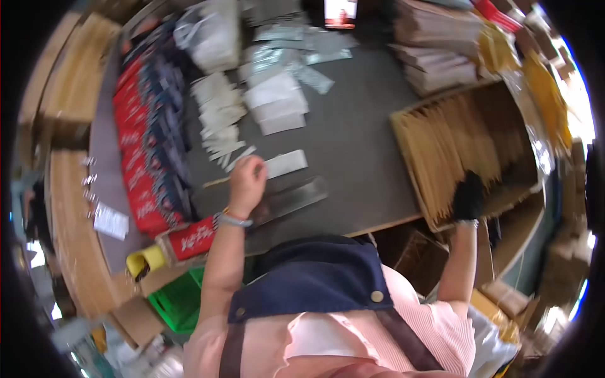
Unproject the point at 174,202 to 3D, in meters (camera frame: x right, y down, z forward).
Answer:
(-0.350, 0.041, 0.435)

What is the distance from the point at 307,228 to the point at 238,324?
0.28m

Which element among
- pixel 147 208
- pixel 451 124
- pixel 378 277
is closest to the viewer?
pixel 378 277

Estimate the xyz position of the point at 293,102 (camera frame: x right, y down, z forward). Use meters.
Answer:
(-0.024, -0.190, 0.406)

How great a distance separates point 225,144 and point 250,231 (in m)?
0.22

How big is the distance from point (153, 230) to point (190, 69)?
51.1 centimetres

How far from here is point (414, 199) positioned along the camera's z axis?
1.390ft

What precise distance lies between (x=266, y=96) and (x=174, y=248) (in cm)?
48.4

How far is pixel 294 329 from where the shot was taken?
0.18 metres

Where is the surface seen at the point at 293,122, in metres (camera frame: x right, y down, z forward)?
(-0.025, -0.145, 0.423)

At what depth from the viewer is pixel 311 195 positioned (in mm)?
438

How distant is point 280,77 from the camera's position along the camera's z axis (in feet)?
1.26

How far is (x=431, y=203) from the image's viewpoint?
1.228 feet

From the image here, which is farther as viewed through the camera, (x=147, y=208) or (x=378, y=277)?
(x=147, y=208)

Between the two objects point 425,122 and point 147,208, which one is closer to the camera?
point 425,122

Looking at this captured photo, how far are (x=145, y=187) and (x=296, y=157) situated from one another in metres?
0.45

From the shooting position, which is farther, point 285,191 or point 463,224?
point 285,191

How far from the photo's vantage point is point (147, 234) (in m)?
0.47

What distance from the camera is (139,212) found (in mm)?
448

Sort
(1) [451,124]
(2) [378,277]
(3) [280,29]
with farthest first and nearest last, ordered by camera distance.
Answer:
(3) [280,29], (1) [451,124], (2) [378,277]

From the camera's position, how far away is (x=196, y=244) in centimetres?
45.7

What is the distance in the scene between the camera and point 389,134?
403 millimetres

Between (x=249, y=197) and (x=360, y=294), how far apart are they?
0.877 feet
